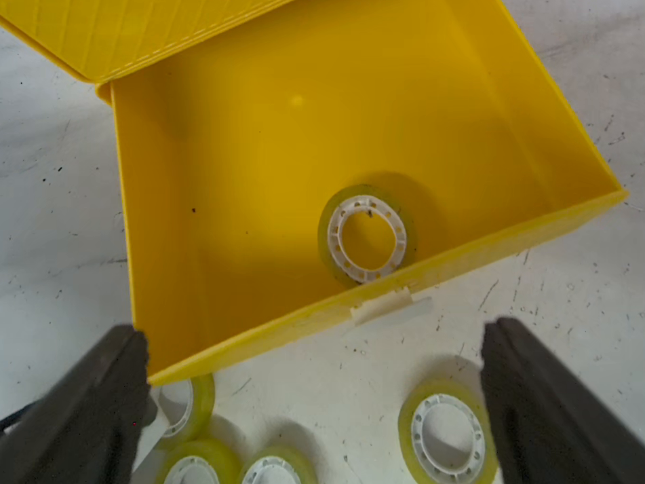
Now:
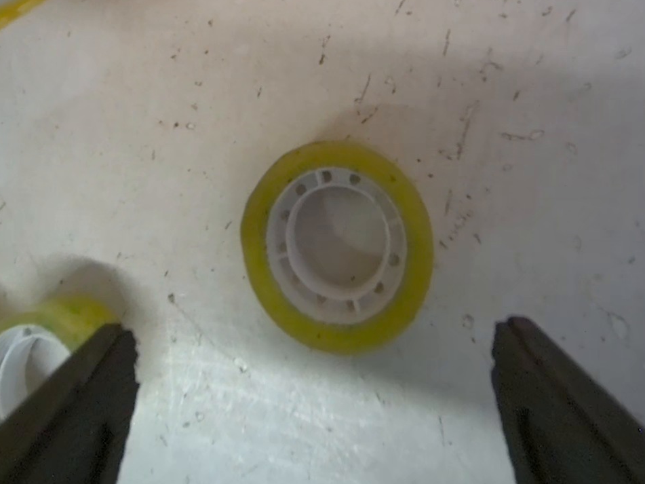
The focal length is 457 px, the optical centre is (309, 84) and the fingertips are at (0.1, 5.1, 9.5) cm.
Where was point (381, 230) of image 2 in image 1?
[470, 437]
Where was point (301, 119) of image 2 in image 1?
[424, 359]
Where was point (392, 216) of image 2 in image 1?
[477, 428]
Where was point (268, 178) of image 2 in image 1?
[411, 396]
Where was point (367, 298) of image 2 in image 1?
[462, 475]
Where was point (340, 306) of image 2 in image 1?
[448, 477]
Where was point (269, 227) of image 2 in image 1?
[412, 423]
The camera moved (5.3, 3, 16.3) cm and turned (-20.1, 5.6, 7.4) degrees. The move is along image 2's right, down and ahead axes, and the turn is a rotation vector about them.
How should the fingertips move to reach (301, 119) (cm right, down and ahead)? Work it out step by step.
Same point in image 1: (424, 359)
Lens distortion: small
Without the rotation = (424, 359) rotated by (20.1, -5.6, -7.4) degrees = (386, 158)
Disparity in x = 386 - 301 = 85 px
Pixels from centre = 386 - 309 = 77 px
Depth = (focal length × move right - pixels from centre × move ahead) / disparity = (457 × 5.3 - 77 × 16.3) / 85 = (2422.1 - 1255.1) / 85 = 1167 / 85 = 13.7 cm
Right of the camera = (x - centre x) × depth / focal length = (301 - 309) × 13.7 / 457 = -0.2 cm
Down from the camera = (y - centre y) × depth / focal length = (119 - 84) × 13.7 / 457 = 1.0 cm
Offset = (right, down, depth) - fingertips = (-0.2, 1.0, 13.7) - (0.1, 5.1, 9.5) = (-0.3, -4.1, 4.2) cm
Would closing now pinch that exact spot? no
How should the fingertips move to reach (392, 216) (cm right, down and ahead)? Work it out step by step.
Same point in image 1: (477, 428)
Lens distortion: small
Without the rotation = (477, 428) rotated by (20.1, -5.6, -7.4) degrees = (431, 201)
Disparity in x = 431 - 392 = 39 px
Pixels from centre = 431 - 309 = 122 px
Depth = (focal length × move right - pixels from centre × move ahead) / disparity = (457 × 5.3 - 122 × 16.3) / 39 = (2422.1 - 1988.6) / 39 = 433.5 / 39 = 11.1 cm
Right of the camera ≈ 2.0 cm
Down from the camera ≈ 3.0 cm
Offset = (right, down, depth) - fingertips = (2.0, 3.0, 11.1) - (0.1, 5.1, 9.5) = (1.9, -2.1, 1.6) cm
Would closing now pinch that exact spot? no
